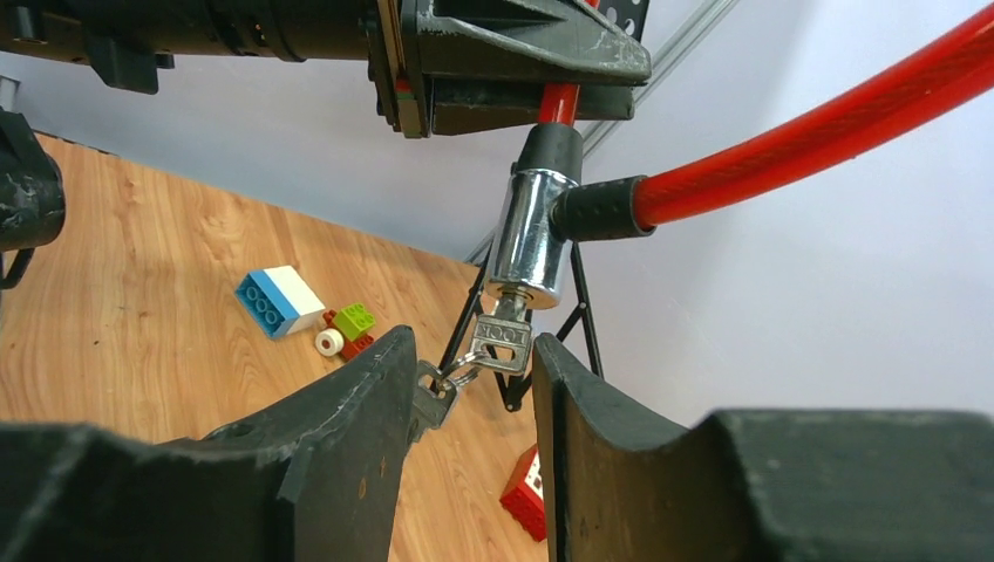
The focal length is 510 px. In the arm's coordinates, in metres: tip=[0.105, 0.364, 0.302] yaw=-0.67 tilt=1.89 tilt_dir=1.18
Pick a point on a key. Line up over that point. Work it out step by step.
Key: pixel (504, 340)
Going straight down, the gripper lands at: (471, 338)
Offset right in the picture ≈ 0.005 m
Offset up in the picture ≈ -0.003 m
Picture right, in the arm's axes = (cos(yaw), sin(yaw)) = (cos(-0.67), sin(-0.67)) = (0.784, -0.621)
Picture up, in the arm's axes = (-sin(yaw), cos(yaw)) = (0.621, 0.784)
Move = offset right × picture right + offset up × picture up = 0.005 × (0.784, -0.621) + (-0.003) × (0.621, 0.784) = (0.002, -0.005) m
New position = tip + move = (0.105, 0.364) + (0.002, -0.005) = (0.107, 0.359) m
Distance to move = √(0.002² + (-0.005)²) = 0.005 m
Lined up to begin with (within 0.02 m)? 0.005 < 0.02, so yes
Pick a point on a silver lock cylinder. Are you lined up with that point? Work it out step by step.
Silver lock cylinder: pixel (528, 240)
Going straight down, the gripper lands at: (471, 338)
Offset right in the picture ≈ -0.004 m
Offset up in the picture ≈ 0.013 m
Picture right, in the arm's axes = (cos(yaw), sin(yaw)) = (cos(-0.67), sin(-0.67)) = (0.784, -0.621)
Picture up, in the arm's axes = (-sin(yaw), cos(yaw)) = (0.621, 0.784)
Move = offset right × picture right + offset up × picture up = -0.004 × (0.784, -0.621) + 0.013 × (0.621, 0.784) = (0.005, 0.013) m
New position = tip + move = (0.105, 0.364) + (0.005, 0.013) = (0.110, 0.377) m
Distance to move = √(0.005² + 0.013²) = 0.014 m
Lined up (within 0.02 m)? 0.014 < 0.02, so yes
